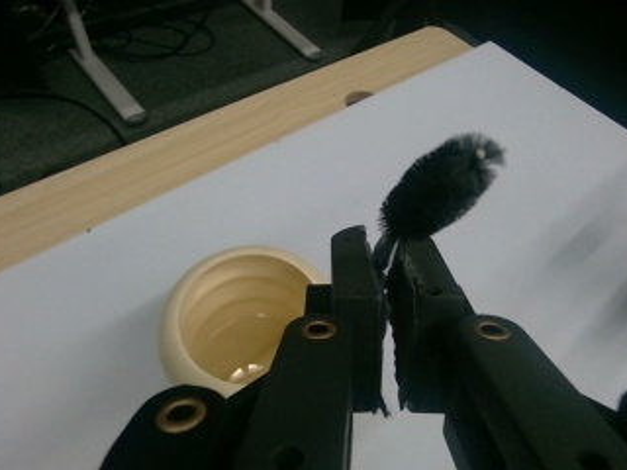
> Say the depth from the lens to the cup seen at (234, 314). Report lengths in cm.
30.7 centimetres
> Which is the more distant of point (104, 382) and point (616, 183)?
point (616, 183)
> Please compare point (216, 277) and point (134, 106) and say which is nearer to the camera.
point (216, 277)
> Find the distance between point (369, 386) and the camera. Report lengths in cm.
8.1 centimetres
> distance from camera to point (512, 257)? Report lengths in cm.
39.8 centimetres
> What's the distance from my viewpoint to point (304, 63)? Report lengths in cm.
164.3 centimetres
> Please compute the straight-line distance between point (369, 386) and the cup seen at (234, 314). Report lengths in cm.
23.7 centimetres
